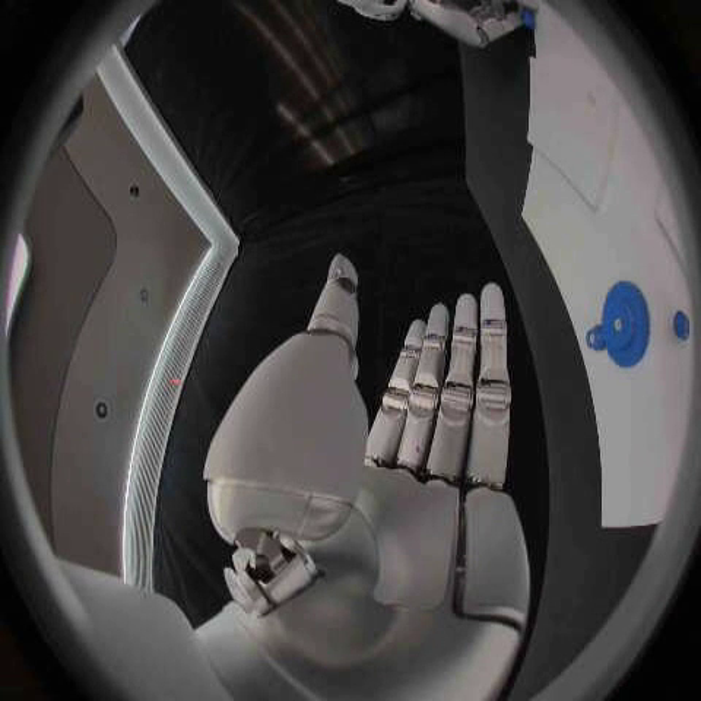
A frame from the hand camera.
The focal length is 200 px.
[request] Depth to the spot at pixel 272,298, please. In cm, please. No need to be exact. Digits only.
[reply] 107
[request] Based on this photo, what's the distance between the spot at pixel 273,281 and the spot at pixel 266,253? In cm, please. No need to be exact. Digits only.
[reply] 29
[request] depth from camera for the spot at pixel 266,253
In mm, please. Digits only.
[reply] 1259
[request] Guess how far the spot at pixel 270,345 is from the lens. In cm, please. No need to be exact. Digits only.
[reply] 95
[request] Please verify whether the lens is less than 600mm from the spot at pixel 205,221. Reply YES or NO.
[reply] NO
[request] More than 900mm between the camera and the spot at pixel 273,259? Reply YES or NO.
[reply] YES
